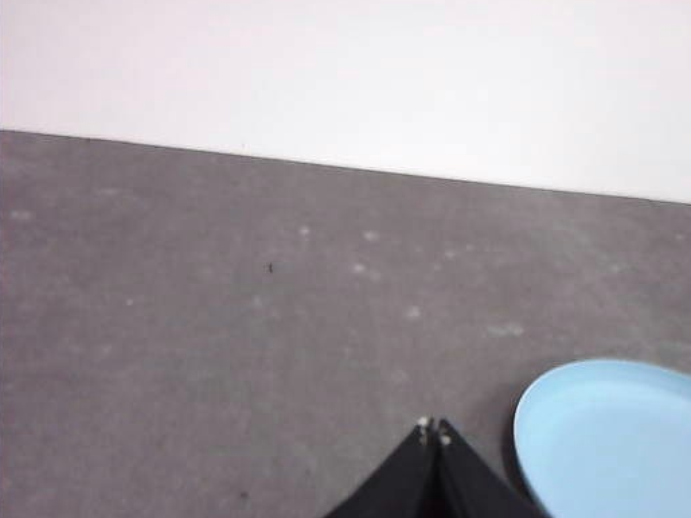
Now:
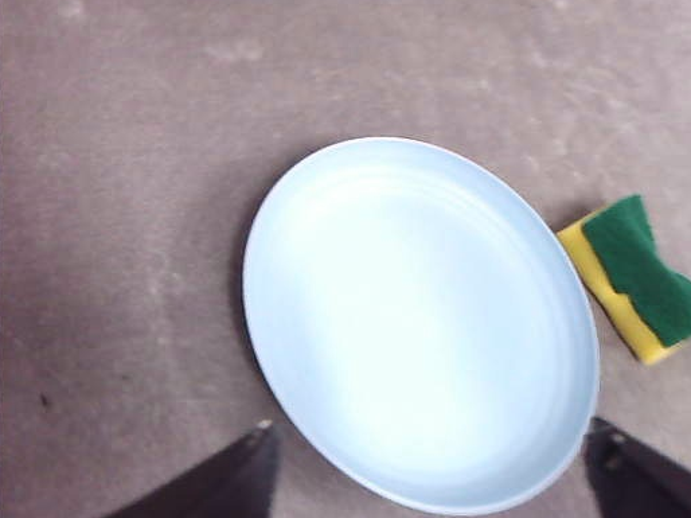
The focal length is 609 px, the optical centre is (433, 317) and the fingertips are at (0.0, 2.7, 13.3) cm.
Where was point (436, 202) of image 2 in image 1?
[666, 409]
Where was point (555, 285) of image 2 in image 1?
out of view
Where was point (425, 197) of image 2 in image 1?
[656, 405]
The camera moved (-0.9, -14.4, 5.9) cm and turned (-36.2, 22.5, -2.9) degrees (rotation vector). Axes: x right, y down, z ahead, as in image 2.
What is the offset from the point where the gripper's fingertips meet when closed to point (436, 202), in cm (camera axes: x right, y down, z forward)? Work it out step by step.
In image 1: (666, 409)
Lens distortion: small
Without the rotation = (666, 409) rotated by (36.2, -22.5, 2.9) degrees = (425, 7)
Parallax in y = 7 - 202 = -195 px
Pixels from centre = 7 - 317 = -310 px
Depth = (focal length · move down - pixels from centre · move ahead) / parallax = (609 · (-14.4) - (-310) · 5.9) / (-195) = (-8769.6 - (-1829)) / (-195) = -6940.6 / (-195) = 35.6 cm
Right of the camera = (x - centre x) · depth / focal length = (436 - 433) · 35.6 / 609 = 0.2 cm
Down from the camera = (y - centre y) · depth / focal length = (202 - 317) · 35.6 / 609 = -6.7 cm
From the fingertips = (right, down, depth) - fingertips = (0.2, -6.7, 35.6) - (0.0, 2.7, 13.3) = (0.2, -9.4, 22.3) cm
Would the fingertips close on that exact spot? no
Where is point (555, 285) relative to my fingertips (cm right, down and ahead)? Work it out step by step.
In image 1: out of view, so can't triangulate
Estimated depth ≈ 36.6 cm
Right of the camera = (x - centre x) · depth / focal length = (555 - 433) · 36.6 / 609 = 7.3 cm
Down from the camera = (y - centre y) · depth / focal length = (285 - 317) · 36.6 / 609 = -1.9 cm
From the fingertips = (right, down, depth) - fingertips = (7.3, -1.9, 36.6) - (0.0, 2.7, 13.3) = (7.3, -4.6, 23.3) cm
Would the fingertips close on that exact spot? no
